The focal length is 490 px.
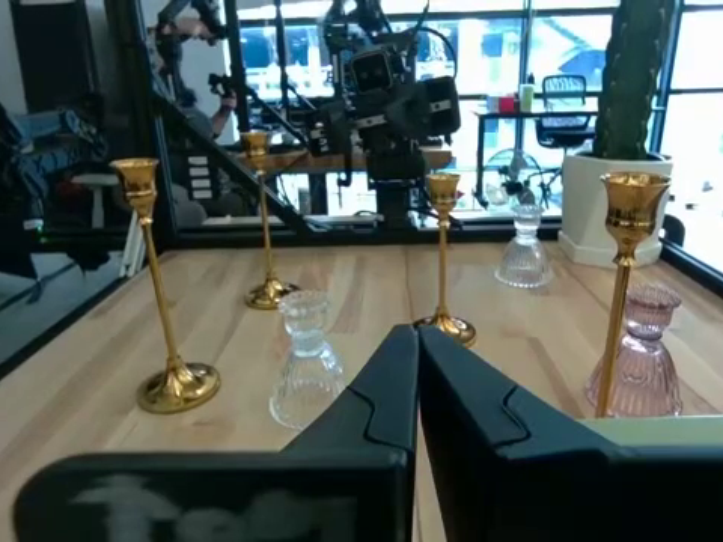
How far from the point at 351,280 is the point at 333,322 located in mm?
114

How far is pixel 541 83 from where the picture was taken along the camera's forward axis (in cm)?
419.0

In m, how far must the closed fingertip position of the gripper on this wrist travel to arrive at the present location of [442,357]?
0.02

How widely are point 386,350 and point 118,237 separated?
2.682 ft

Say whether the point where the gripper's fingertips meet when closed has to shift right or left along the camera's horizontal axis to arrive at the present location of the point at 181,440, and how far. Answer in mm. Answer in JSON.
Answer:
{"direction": "left", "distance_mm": 145}

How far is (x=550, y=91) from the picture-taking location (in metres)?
4.22

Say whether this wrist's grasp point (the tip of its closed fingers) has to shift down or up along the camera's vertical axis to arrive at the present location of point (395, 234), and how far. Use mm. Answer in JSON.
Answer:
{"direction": "up", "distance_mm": 75}

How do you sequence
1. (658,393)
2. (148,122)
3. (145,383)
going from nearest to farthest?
(658,393) < (145,383) < (148,122)

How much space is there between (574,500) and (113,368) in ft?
1.60

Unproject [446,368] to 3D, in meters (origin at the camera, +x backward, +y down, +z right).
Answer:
(-0.082, 0.016, 0.014)

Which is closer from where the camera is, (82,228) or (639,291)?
(639,291)

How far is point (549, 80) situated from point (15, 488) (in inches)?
182.78

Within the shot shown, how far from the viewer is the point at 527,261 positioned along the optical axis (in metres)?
0.59

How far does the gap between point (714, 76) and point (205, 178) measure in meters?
4.74

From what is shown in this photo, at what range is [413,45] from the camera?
584 mm

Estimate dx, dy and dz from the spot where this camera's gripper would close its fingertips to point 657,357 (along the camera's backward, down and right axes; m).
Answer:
(-0.240, 0.045, 0.202)

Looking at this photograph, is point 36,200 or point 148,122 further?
point 36,200

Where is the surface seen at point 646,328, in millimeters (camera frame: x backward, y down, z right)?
(-345, 42, 206)

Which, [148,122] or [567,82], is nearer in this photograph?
[148,122]

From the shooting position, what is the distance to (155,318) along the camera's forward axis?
553mm

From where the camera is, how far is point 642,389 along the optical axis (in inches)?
13.84

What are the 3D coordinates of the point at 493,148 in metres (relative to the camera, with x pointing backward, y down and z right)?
(-4.133, -1.046, 1.125)

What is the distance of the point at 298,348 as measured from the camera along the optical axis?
36.9 centimetres

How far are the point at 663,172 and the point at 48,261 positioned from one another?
0.87m

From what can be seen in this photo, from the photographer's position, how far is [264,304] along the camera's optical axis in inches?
22.21

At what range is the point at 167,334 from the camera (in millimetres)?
400

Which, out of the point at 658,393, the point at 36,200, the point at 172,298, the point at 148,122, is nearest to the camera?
the point at 658,393
